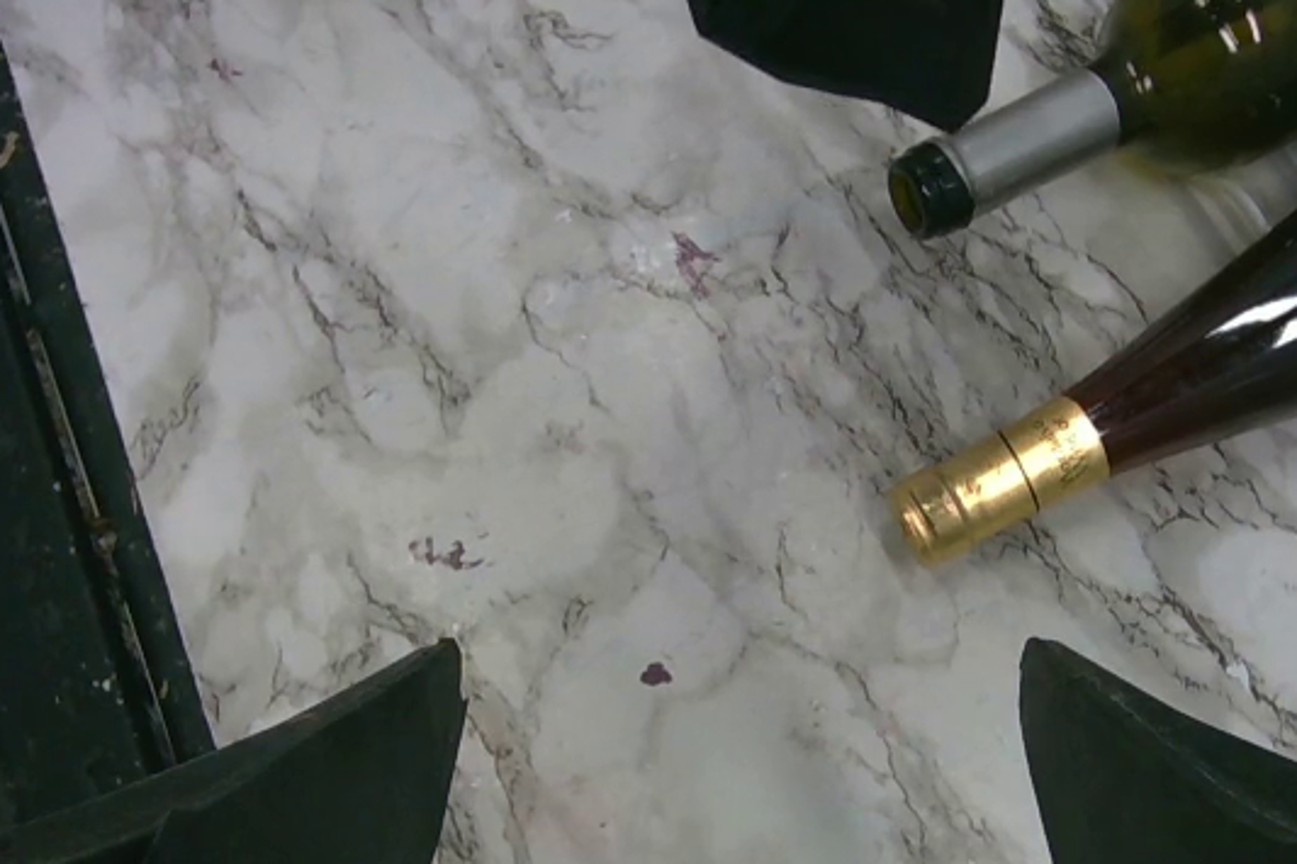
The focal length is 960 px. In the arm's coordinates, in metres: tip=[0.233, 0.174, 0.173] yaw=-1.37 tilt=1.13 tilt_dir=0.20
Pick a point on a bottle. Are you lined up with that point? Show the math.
Bottle: at (1234, 49)
Going straight down, the gripper lands at: (757, 736)
Offset right in the picture ~ 0.146 m
Offset up in the picture ~ 0.195 m
Picture right, in the arm's axes = (cos(yaw), sin(yaw)) = (cos(-1.37), sin(-1.37)) = (0.199, -0.980)
Picture up, in the arm's axes = (-sin(yaw), cos(yaw)) = (0.980, 0.199)
Move = offset right * picture right + offset up * picture up = 0.146 * (0.199, -0.980) + 0.195 * (0.980, 0.199) = (0.220, -0.104) m
New position = tip + move = (0.233, 0.174) + (0.220, -0.104) = (0.453, 0.070) m
Distance to move = sqrt(0.220**2 + (-0.104)**2) = 0.243 m
Lined up (within 0.02 m)? 0.243 >= 0.02, so no
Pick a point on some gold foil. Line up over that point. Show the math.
Gold foil: at (1040, 461)
Going straight down, the gripper lands at: (757, 736)
Offset right in the picture ~ 0.085 m
Offset up in the picture ~ 0.076 m
Picture right, in the arm's axes = (cos(yaw), sin(yaw)) = (cos(-1.37), sin(-1.37)) = (0.199, -0.980)
Picture up, in the arm's axes = (-sin(yaw), cos(yaw)) = (0.980, 0.199)
Move = offset right * picture right + offset up * picture up = 0.085 * (0.199, -0.980) + 0.076 * (0.980, 0.199) = (0.091, -0.068) m
New position = tip + move = (0.233, 0.174) + (0.091, -0.068) = (0.324, 0.106) m
Distance to move = sqrt(0.091**2 + (-0.068)**2) = 0.114 m
Lined up to begin with (within 0.02 m)? 0.114 >= 0.02, so no
